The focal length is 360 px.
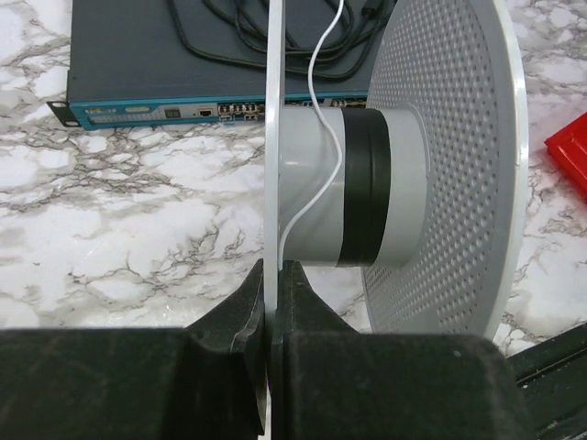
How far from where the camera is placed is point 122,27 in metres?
0.40

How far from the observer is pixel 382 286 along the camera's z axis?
190mm

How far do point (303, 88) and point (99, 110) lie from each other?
22.0 centimetres

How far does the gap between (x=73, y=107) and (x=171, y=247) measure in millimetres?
173

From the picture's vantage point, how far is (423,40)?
0.15 meters

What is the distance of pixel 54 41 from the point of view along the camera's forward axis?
43.3cm

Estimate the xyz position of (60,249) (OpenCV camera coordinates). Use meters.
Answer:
(-0.232, 0.025, 0.351)

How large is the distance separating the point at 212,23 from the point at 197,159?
167 millimetres

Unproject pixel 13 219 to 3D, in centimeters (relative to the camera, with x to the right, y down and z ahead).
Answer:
(-28.2, -0.5, 35.4)

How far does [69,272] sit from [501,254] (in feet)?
1.22

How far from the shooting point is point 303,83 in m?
0.41

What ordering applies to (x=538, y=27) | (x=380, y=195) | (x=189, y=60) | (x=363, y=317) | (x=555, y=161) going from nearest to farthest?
(x=380, y=195) < (x=363, y=317) < (x=189, y=60) < (x=555, y=161) < (x=538, y=27)

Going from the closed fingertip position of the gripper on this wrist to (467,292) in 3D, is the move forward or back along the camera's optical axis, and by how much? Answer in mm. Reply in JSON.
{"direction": "back", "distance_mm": 32}

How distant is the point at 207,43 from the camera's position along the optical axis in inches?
16.19

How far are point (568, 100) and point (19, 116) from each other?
0.73 meters

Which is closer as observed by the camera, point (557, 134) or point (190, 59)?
point (190, 59)

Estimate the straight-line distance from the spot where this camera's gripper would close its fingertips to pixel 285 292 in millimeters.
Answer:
46

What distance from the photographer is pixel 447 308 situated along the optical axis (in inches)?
5.04

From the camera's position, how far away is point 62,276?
0.34 m

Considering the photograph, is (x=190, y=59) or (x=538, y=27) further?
(x=538, y=27)

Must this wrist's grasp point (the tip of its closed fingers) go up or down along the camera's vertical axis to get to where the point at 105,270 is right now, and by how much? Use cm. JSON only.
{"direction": "down", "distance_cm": 2.7}

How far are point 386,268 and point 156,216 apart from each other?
0.28 meters

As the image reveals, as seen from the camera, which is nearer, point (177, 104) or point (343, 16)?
point (177, 104)

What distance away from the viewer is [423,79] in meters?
0.15

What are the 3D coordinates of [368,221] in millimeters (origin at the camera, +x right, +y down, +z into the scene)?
(30, -1, 151)

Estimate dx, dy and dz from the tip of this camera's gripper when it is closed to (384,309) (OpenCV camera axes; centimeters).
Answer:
(5.2, 2.5, 3.6)

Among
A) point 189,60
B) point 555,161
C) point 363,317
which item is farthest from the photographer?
point 555,161
